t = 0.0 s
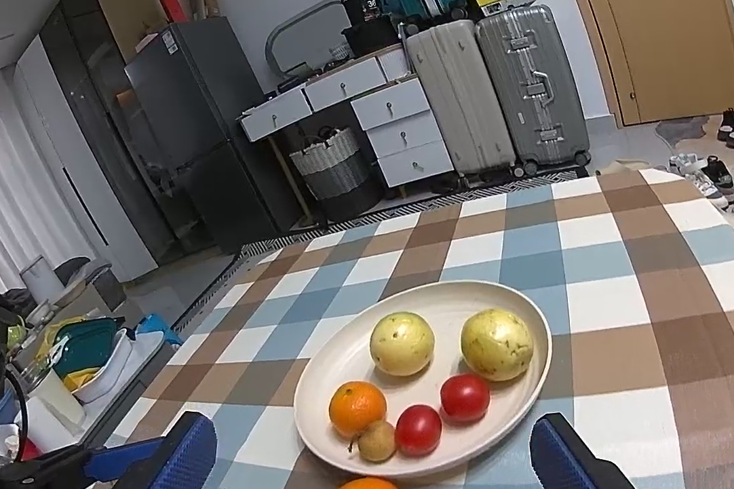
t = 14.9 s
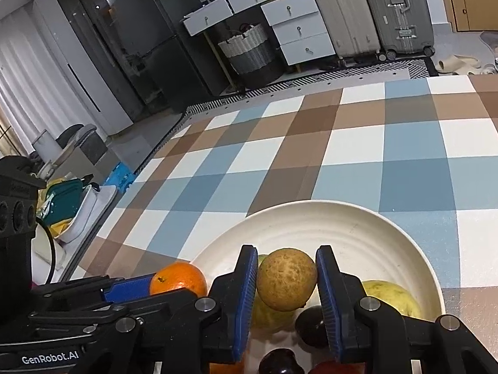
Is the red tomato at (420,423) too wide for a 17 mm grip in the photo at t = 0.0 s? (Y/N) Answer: Y
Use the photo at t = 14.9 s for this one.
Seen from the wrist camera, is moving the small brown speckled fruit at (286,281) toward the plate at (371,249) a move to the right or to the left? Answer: right
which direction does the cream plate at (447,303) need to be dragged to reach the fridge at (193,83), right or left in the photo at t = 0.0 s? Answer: left
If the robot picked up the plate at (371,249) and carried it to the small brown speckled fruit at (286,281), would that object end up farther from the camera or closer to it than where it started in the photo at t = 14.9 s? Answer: closer
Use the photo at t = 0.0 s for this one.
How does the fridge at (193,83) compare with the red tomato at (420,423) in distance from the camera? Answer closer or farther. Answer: farther
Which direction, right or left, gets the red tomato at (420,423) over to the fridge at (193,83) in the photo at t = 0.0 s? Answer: left
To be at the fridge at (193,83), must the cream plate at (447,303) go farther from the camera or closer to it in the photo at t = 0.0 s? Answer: farther
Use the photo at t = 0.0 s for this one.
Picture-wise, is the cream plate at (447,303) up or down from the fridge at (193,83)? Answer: down
